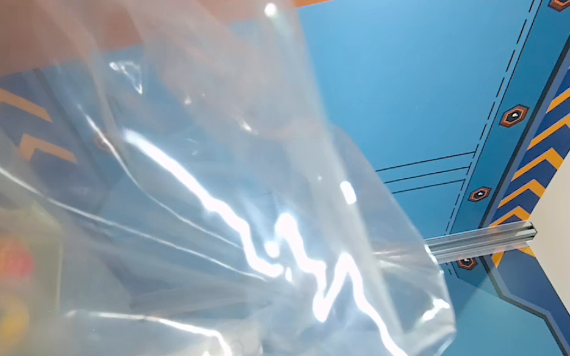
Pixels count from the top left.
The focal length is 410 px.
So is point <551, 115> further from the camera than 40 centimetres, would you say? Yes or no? yes
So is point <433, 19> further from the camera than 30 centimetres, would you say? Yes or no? yes
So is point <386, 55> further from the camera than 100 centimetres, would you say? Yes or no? no
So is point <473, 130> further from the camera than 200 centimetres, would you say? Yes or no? no
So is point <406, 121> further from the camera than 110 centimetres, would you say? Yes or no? no
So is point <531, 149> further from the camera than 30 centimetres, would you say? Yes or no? yes
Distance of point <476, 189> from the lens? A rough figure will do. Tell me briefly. Depth: 88 centimetres.
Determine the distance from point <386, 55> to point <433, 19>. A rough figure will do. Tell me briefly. 7 centimetres or so.
